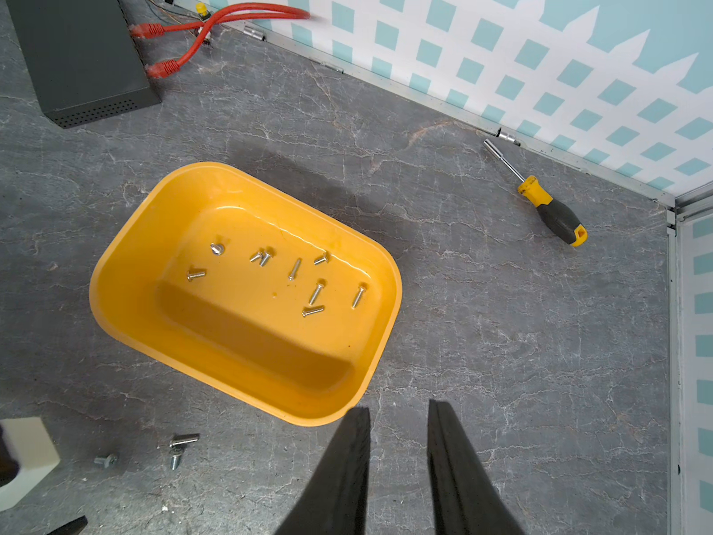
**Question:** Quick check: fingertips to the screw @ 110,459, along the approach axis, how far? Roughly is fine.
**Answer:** about 10 cm

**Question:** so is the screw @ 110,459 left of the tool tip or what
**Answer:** yes

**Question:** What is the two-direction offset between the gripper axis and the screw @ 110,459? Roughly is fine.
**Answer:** left 26 cm / down 18 cm

